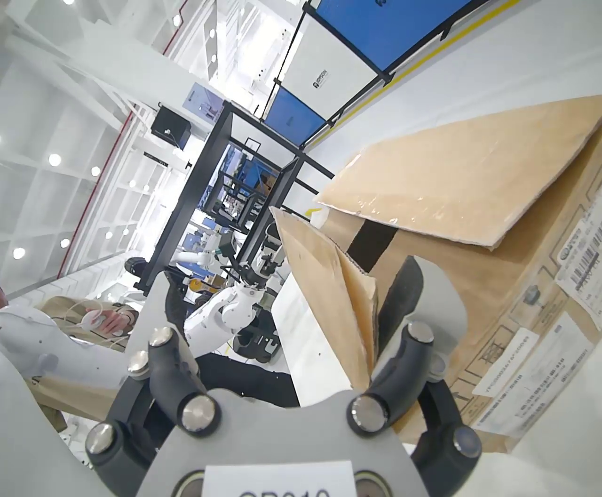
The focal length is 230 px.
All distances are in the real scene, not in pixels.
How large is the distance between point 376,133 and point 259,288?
220.6cm

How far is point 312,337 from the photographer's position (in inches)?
22.00

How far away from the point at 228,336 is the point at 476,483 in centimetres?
50.9

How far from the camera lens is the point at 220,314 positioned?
57.0 centimetres

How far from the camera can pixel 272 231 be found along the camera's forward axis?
561 millimetres

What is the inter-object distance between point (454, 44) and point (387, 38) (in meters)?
0.684

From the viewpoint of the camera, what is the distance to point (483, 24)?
1396 mm

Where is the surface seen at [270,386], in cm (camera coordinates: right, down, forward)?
(-10.2, 59.0, 101.1)

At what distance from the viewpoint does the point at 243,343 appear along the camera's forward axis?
62.69 inches

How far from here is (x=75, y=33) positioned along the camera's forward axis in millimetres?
2880

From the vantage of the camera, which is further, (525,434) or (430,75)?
(430,75)

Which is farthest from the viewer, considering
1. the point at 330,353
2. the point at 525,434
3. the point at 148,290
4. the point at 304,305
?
the point at 148,290

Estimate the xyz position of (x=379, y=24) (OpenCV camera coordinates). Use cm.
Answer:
(78.7, -208.2, 193.4)

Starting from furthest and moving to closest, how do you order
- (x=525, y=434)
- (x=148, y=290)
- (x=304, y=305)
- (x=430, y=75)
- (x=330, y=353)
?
(x=430, y=75) > (x=148, y=290) > (x=304, y=305) > (x=330, y=353) > (x=525, y=434)

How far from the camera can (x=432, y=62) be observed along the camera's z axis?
1.801m

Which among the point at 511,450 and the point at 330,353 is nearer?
the point at 511,450

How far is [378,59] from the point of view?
2293 millimetres

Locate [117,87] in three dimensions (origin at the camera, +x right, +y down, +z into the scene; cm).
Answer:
(-259.6, -242.7, 318.4)

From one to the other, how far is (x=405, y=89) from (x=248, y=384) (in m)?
2.605

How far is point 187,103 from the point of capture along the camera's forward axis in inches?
131.42

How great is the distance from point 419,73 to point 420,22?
406 millimetres

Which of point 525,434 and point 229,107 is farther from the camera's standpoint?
point 229,107

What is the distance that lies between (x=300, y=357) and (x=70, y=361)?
51.0 centimetres
